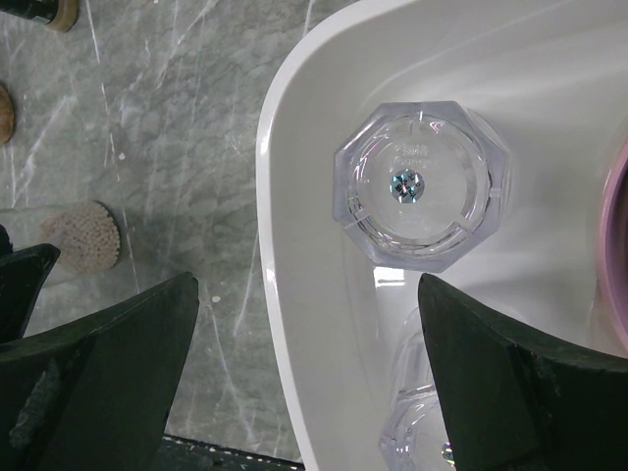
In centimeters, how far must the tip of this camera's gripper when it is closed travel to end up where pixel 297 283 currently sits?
5.2

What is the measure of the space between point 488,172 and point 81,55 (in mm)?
339

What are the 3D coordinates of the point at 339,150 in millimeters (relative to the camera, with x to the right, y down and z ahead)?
(7, -33, 152)

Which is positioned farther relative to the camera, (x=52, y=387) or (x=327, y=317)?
(x=327, y=317)

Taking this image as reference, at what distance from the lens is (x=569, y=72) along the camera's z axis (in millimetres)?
188

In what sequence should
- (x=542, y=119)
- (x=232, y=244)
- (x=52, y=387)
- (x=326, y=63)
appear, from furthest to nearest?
(x=232, y=244) → (x=542, y=119) → (x=326, y=63) → (x=52, y=387)

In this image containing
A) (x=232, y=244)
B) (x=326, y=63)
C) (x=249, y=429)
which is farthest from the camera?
(x=249, y=429)

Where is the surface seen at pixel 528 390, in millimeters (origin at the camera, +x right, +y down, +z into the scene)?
(37, 28, 69)

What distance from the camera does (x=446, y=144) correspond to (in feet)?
0.456

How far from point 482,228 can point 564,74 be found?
4.37 inches

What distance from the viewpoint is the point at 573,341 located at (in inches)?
8.24

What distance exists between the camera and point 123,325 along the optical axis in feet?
0.308

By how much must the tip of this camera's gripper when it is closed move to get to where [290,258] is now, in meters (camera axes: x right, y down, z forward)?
(-0.010, -0.006, 0.046)

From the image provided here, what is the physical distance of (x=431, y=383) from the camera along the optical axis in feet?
0.526

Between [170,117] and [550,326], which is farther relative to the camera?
[170,117]

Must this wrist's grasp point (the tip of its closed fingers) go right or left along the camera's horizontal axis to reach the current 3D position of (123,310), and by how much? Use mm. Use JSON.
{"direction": "left", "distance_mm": 47}

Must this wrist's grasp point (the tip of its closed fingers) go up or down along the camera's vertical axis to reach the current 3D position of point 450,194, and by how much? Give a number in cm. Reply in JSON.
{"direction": "up", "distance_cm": 3.3}

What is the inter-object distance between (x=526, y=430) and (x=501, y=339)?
0.019m

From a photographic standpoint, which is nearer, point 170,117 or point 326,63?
point 326,63

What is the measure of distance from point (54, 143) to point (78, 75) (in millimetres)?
70

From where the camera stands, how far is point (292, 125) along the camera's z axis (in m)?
0.180

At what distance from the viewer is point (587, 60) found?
18.4 cm

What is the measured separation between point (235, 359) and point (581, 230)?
25.4 cm

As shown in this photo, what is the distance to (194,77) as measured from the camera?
0.911 feet

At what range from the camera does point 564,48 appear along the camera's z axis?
184 mm

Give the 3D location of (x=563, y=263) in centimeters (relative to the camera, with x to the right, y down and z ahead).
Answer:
(13.0, 1.6, 20.6)

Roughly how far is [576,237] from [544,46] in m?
0.098
